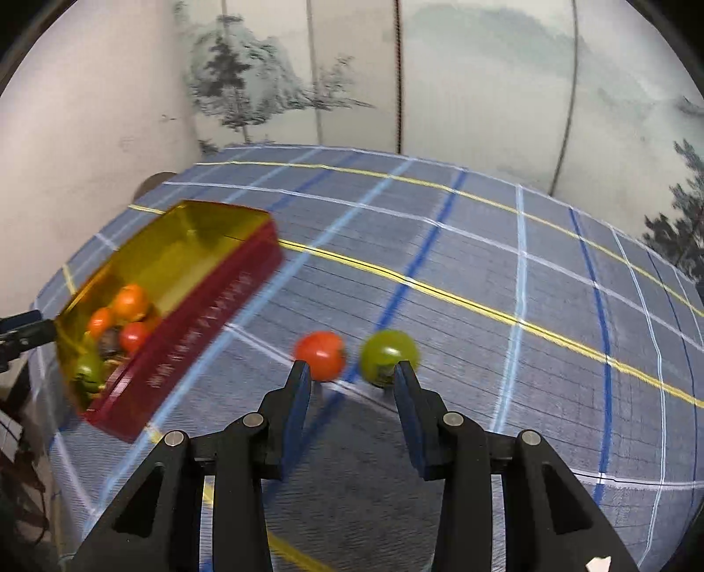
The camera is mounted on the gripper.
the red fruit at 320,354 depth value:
15.8 cm
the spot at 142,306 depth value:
20.7 cm
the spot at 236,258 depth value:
19.7 cm
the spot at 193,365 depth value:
18.2 cm
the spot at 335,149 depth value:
51.0 cm
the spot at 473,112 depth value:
55.9 cm
